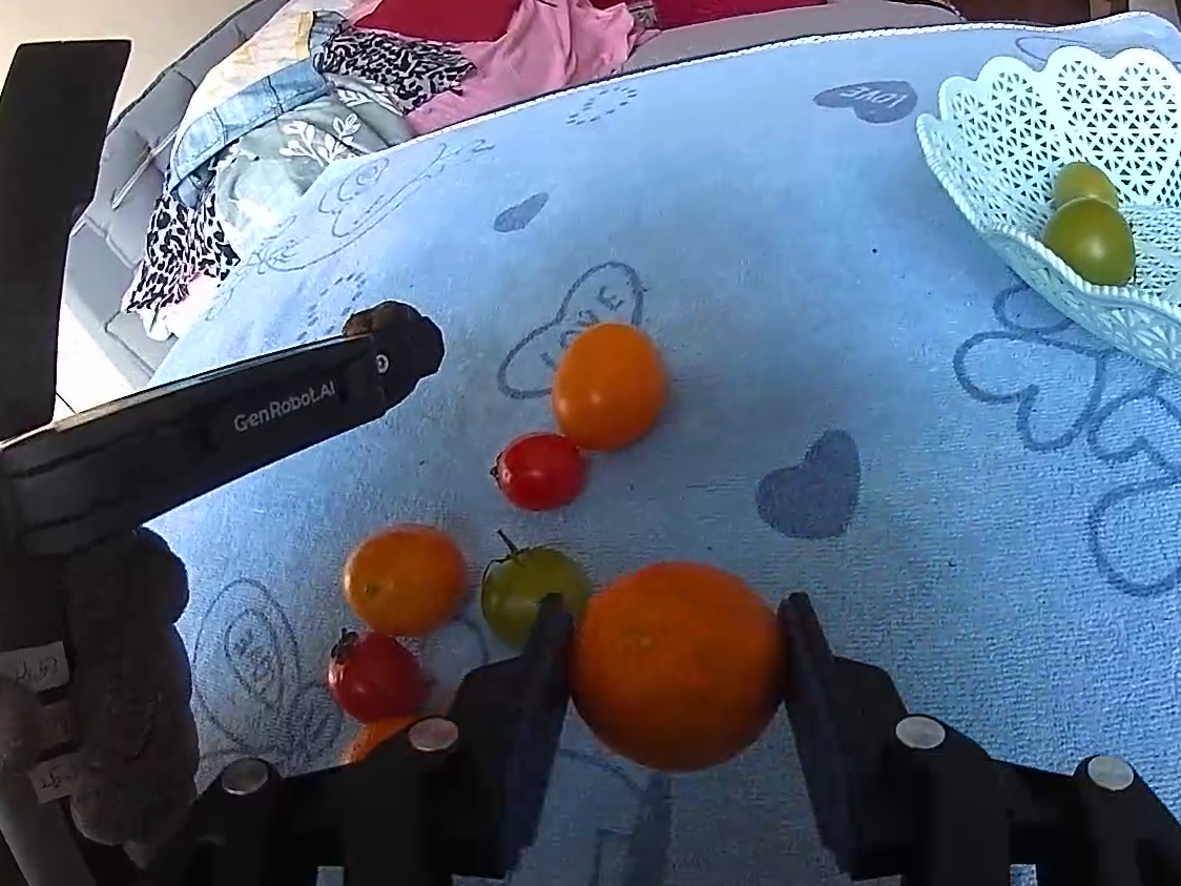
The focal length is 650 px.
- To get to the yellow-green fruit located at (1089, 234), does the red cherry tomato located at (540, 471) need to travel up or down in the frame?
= up
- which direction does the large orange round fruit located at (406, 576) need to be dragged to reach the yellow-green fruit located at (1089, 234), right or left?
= right
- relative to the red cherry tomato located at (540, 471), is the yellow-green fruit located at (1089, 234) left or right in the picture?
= right
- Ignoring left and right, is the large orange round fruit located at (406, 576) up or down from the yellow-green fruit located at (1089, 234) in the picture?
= down
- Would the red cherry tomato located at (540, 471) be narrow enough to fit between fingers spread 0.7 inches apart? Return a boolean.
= false
